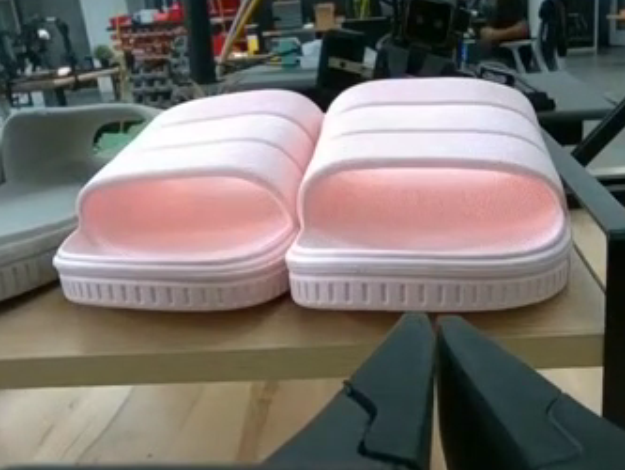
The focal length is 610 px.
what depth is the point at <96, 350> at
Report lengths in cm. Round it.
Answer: 23
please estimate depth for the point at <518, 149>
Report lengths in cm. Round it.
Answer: 22
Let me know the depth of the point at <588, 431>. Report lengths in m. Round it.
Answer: 0.06
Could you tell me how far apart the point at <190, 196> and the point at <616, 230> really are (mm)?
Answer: 157
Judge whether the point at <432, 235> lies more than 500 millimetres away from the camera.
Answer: no
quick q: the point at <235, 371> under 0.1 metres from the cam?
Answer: no
